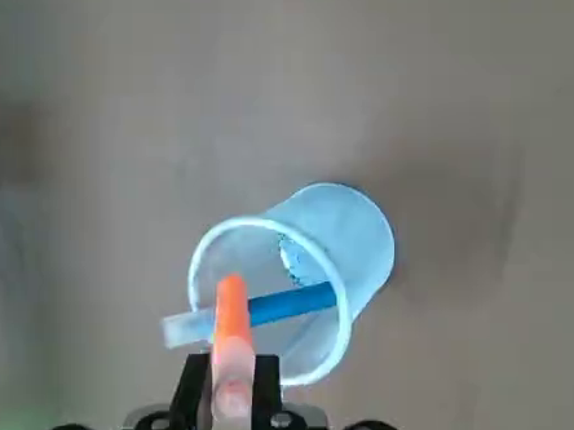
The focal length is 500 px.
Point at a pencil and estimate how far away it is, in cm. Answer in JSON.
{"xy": [230, 331], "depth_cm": 16.8}
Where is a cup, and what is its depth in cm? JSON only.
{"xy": [350, 240], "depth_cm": 26.0}
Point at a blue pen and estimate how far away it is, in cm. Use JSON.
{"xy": [278, 307], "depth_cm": 22.1}
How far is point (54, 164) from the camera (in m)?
0.44
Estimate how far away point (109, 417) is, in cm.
48.7
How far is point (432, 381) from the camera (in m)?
0.32
